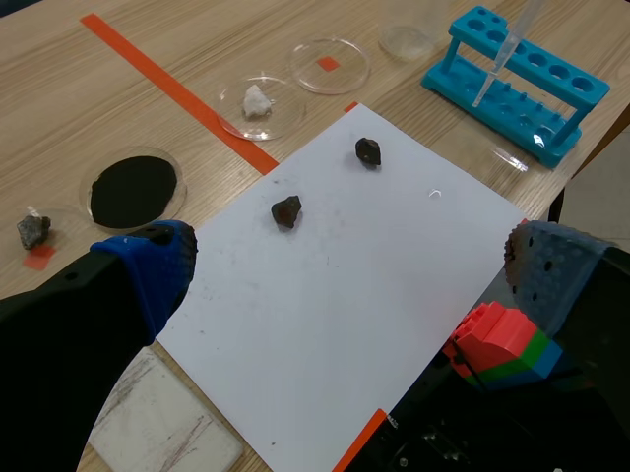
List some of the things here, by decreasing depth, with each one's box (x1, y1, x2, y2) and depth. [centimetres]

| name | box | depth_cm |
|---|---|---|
| petri dish | [289, 37, 370, 94] | 43.6 |
| clear plastic cup | [379, 0, 449, 60] | 42.8 |
| petri dish | [214, 74, 305, 141] | 40.1 |
| white rock | [243, 85, 272, 118] | 39.0 |
| blue test tube rack | [422, 6, 609, 168] | 38.3 |
| dark brown rock | [355, 138, 381, 166] | 36.1 |
| petri dish | [79, 146, 187, 233] | 34.4 |
| black powder | [90, 156, 177, 229] | 34.2 |
| dark brown rock | [271, 196, 301, 228] | 32.7 |
| petri dish | [0, 206, 109, 298] | 32.2 |
| white paper sheet | [159, 105, 524, 472] | 30.6 |
| dark brown rock | [17, 215, 51, 250] | 30.3 |

